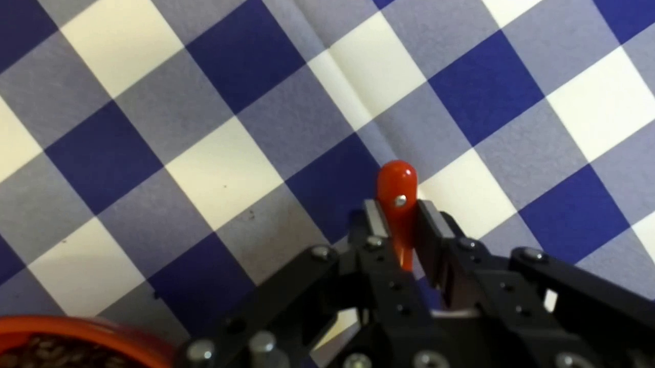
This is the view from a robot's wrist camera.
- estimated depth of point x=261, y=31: 7 inches.
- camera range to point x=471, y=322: 4 inches.
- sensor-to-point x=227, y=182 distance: 8 inches.
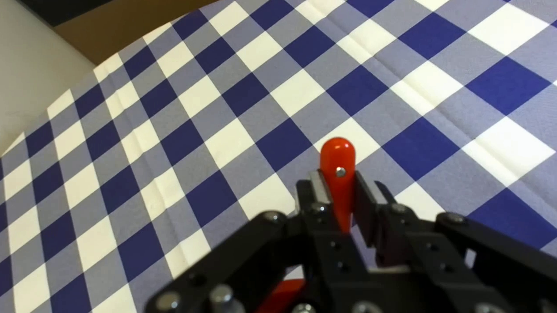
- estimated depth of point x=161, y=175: 14 inches.
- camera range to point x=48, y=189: 16 inches.
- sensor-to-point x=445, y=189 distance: 10 inches.
